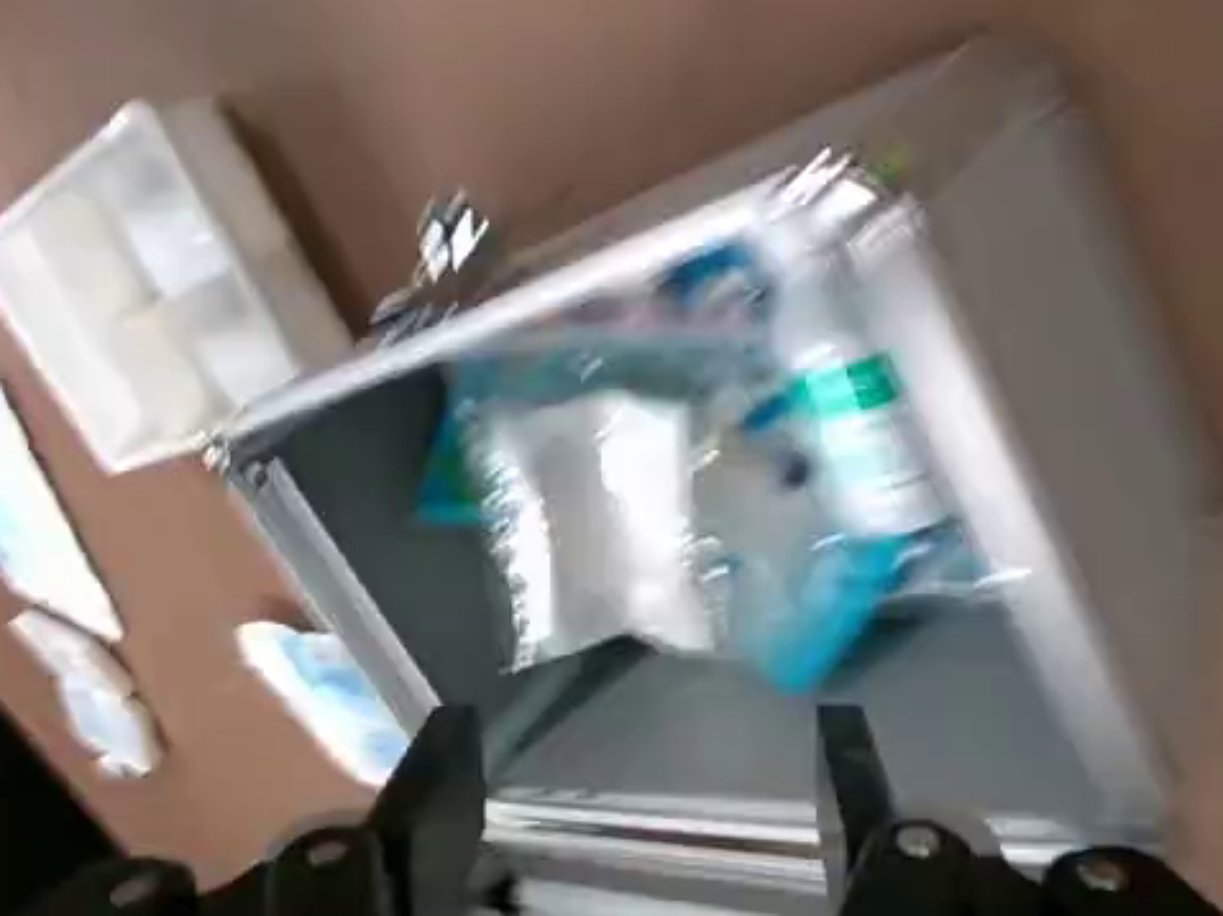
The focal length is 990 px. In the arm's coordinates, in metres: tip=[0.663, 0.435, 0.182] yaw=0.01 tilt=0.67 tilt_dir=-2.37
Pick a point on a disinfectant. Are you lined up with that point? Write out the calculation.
Disinfectant: at (871, 438)
Going straight down, the gripper lands at: (986, 294)
Offset right in the picture ≈ -0.011 m
Offset up in the picture ≈ -0.021 m
Picture right, in the arm's axes = (cos(yaw), sin(yaw)) = (cos(0.01), sin(0.01)) = (1.000, 0.010)
Picture up, in the arm's axes = (-sin(yaw), cos(yaw)) = (-0.010, 1.000)
Move = offset right × picture right + offset up × picture up = -0.011 × (1.000, 0.010) + (-0.021) × (-0.010, 1.000) = (-0.011, -0.021) m
Target = tip + move = (0.663, 0.435) + (-0.011, -0.021) = (0.652, 0.414) m
Distance to move = √((-0.011)² + (-0.021)²) = 0.024 m
Lined up (within 0.02 m)? 0.024 ≥ 0.02, so no
